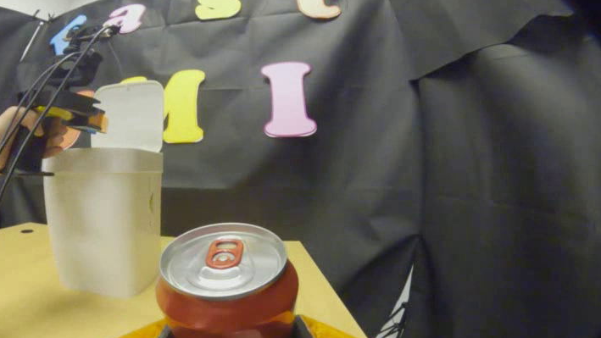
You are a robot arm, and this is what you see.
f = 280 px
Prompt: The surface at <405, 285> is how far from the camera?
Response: ~86.3 centimeters

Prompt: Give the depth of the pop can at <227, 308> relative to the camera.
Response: ~8.2 centimeters

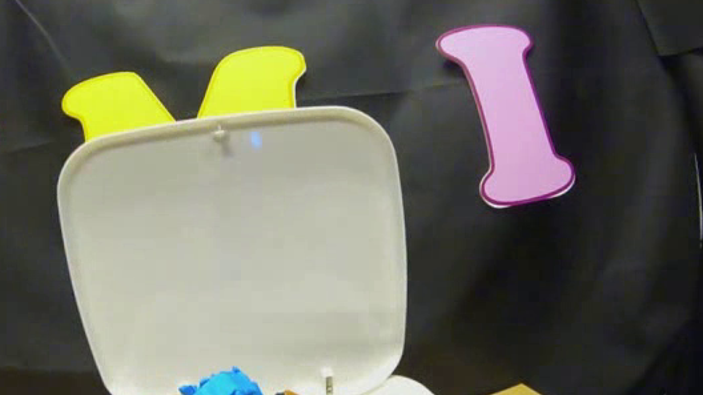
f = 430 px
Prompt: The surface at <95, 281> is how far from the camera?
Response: ~17.5 centimeters

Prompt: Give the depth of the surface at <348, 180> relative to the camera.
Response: ~20.1 centimeters

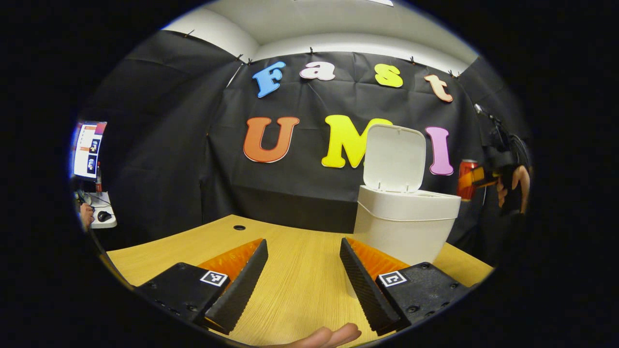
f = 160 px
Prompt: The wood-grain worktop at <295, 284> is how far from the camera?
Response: ~26.6 centimeters

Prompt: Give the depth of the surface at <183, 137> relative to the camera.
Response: ~59.4 centimeters

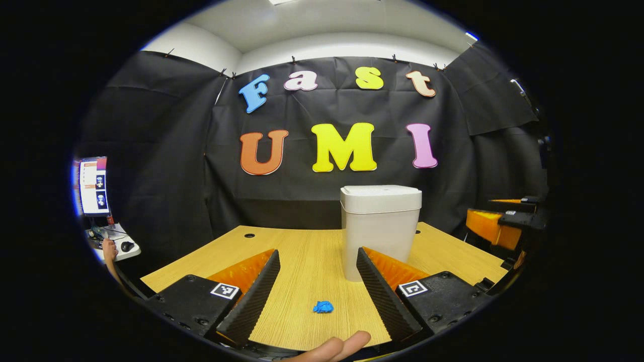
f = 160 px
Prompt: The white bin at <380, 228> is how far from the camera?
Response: ~29.7 centimeters

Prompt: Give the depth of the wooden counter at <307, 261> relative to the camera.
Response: ~45.0 centimeters

